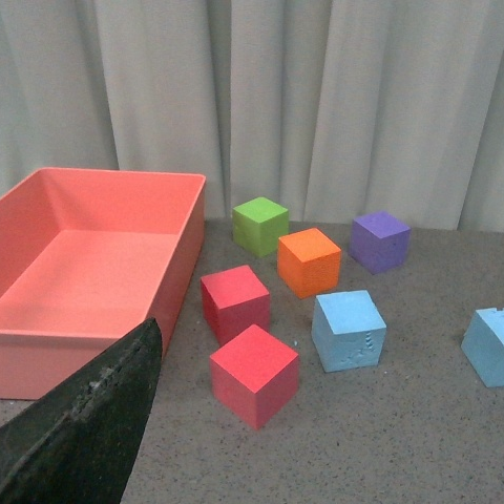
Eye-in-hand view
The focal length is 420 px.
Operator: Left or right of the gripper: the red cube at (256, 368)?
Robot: Left.
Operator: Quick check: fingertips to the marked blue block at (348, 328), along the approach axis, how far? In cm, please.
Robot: Approx. 25.5 cm.
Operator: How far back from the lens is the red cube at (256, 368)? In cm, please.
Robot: Approx. 37.6 cm.
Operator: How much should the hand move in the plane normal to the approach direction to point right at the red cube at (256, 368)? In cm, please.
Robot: 4.4 cm left and 20.6 cm down.
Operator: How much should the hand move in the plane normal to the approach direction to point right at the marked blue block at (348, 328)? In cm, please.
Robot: 4.5 cm right and 20.8 cm down.
